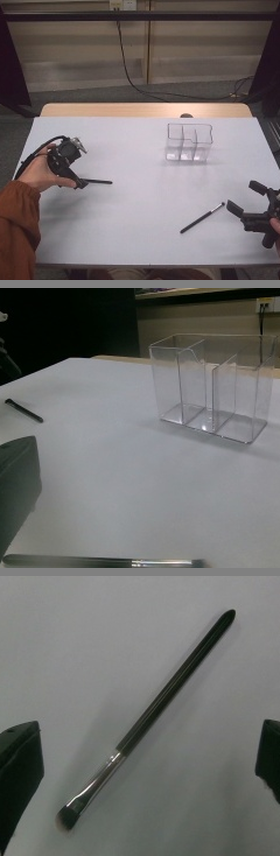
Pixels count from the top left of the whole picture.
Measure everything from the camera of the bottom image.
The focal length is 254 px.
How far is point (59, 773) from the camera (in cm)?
14.4
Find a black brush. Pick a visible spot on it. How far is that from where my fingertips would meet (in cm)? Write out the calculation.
Where the fingertips would meet: pixel (146, 733), depth ≈ 11.4 cm
Black brush: pixel (152, 712), depth ≈ 14.1 cm
Ahead = object depth − fingertip depth = 14.1 − 11.4 = 2.7 cm
Right of the fingertips ≈ 0.5 cm
Down from the fingertips ≈ -0.9 cm
Straight-line distance = √(ahead² + right² + down²) = √(2.7² + 0.5² + (-0.9)²) = 2.9 cm
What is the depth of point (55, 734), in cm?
14.6
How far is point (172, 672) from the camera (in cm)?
14.6
